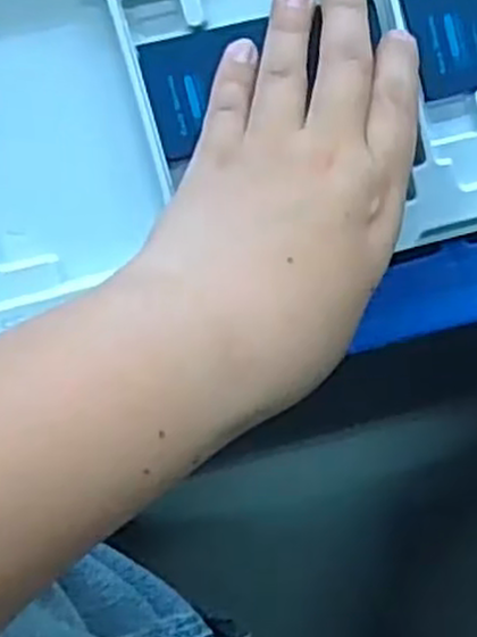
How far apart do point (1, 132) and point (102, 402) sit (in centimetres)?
17.0

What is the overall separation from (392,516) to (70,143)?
305 millimetres

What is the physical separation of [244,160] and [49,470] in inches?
4.37

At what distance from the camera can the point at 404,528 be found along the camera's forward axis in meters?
0.520

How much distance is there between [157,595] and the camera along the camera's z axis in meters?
0.391

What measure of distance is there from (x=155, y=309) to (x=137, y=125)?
0.127 m

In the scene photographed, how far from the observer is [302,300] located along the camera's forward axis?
0.239 metres

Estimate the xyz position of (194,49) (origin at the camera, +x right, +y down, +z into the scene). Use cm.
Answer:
(-1.6, -10.0, 32.2)

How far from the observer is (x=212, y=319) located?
0.222 meters

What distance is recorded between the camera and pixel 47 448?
0.198 m

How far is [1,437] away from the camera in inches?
7.77

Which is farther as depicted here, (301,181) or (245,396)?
(301,181)

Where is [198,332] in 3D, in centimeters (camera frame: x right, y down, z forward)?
(-0.9, 0.3, 21.8)

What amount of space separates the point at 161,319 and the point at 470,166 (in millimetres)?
158

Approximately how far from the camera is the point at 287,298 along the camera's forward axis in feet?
0.770

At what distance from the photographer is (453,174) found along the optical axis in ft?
1.042

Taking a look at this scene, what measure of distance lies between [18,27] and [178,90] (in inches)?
2.44

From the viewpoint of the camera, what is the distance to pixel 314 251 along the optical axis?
0.244m

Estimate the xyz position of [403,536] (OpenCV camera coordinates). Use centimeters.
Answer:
(10.1, 13.2, 52.1)
